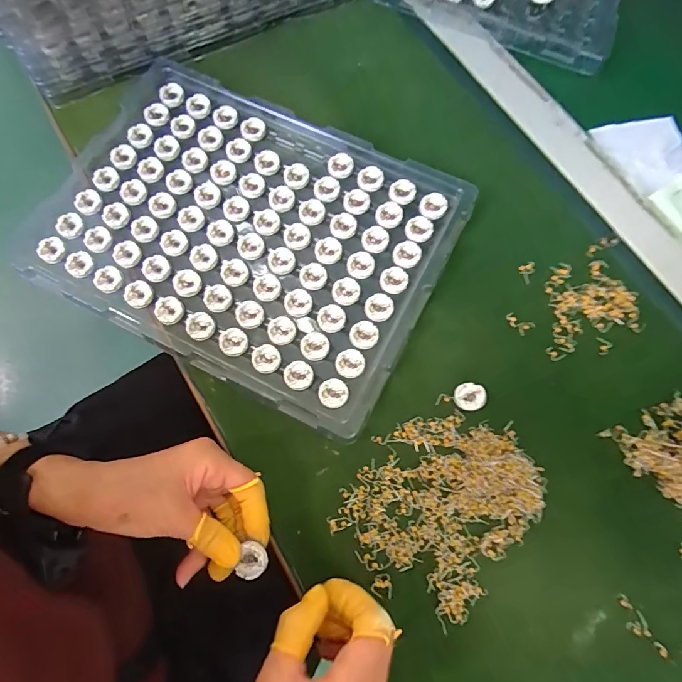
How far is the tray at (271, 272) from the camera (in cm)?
38.2
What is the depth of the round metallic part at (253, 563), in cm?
28.3
